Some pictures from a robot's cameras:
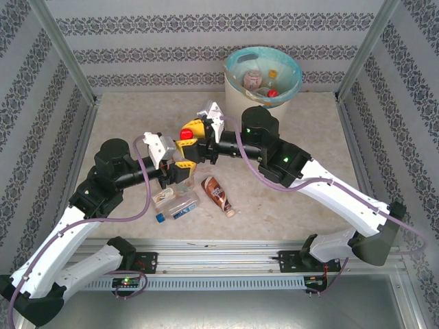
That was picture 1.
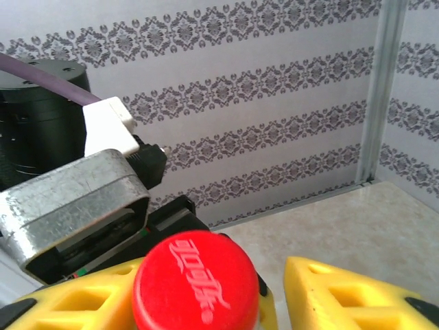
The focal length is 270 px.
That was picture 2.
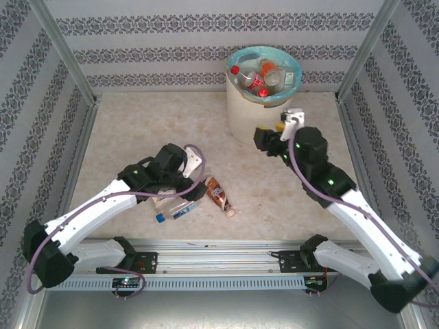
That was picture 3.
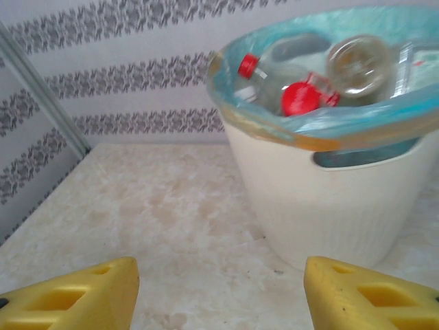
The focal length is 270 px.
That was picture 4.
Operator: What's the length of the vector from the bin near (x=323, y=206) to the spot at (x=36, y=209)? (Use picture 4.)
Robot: About 29.1in
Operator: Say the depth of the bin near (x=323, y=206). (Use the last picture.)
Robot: About 10.8in
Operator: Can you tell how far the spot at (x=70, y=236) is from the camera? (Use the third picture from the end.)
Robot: About 3.3in
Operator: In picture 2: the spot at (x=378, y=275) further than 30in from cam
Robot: Nope
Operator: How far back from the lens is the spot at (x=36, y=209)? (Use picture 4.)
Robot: About 28.0in
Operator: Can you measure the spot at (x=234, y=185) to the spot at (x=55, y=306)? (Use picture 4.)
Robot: About 20.8in
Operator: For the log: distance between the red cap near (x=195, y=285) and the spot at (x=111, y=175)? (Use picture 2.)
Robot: About 2.0in
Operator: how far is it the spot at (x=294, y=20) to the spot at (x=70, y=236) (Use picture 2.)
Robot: About 25.0in
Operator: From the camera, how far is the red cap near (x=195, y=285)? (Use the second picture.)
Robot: About 2.4in
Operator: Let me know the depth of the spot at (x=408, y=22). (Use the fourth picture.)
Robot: About 12.3in
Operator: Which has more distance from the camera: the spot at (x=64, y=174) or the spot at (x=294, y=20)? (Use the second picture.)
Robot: The spot at (x=294, y=20)
